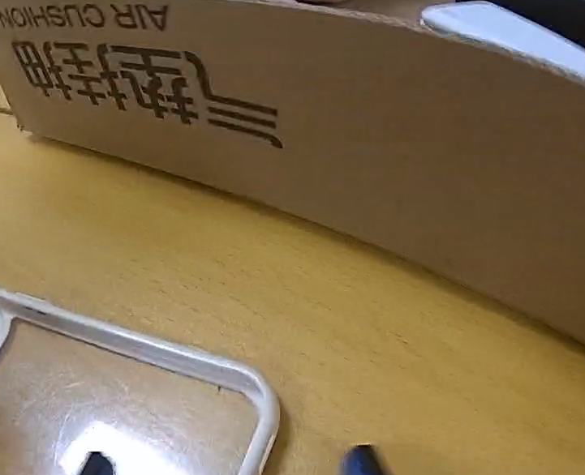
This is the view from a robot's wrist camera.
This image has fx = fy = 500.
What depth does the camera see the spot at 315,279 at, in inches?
It's 6.3 inches away.
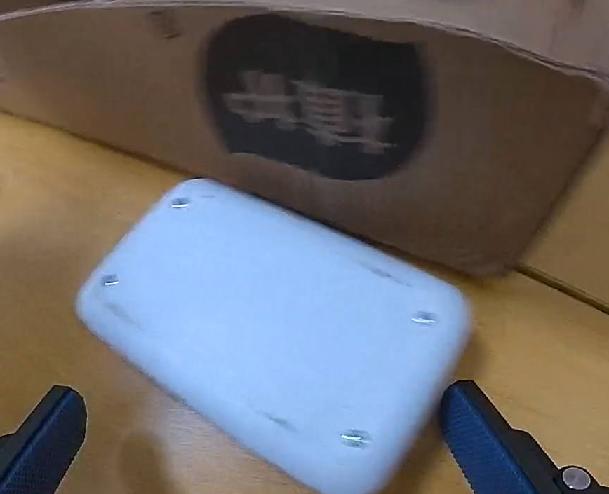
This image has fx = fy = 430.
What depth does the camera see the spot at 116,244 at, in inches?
It's 6.7 inches away.
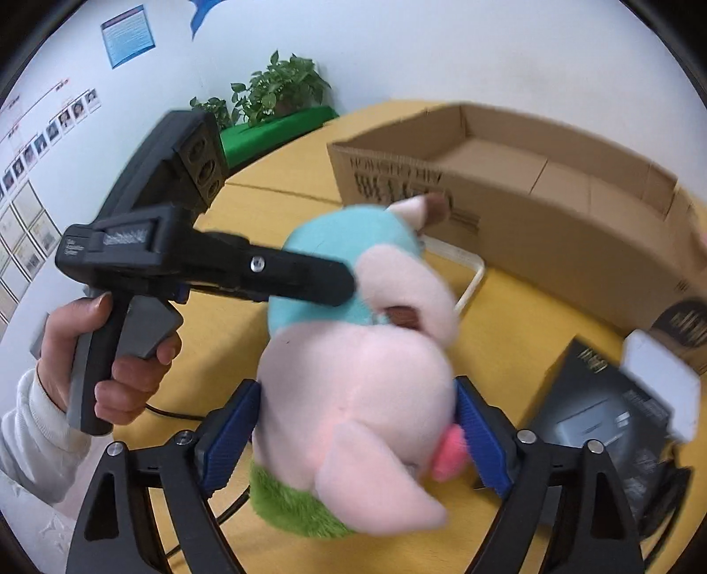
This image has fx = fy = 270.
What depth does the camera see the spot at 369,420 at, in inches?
It's 3.5 inches away.
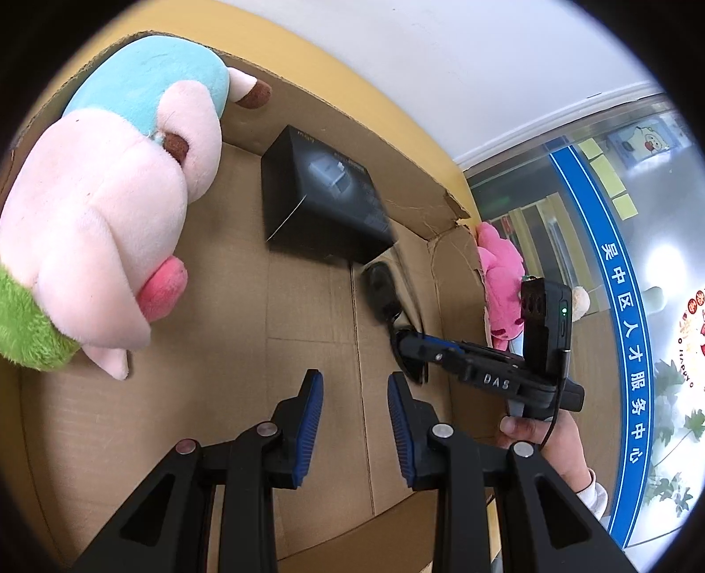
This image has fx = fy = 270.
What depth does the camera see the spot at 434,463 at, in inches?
It's 2.5 inches away.
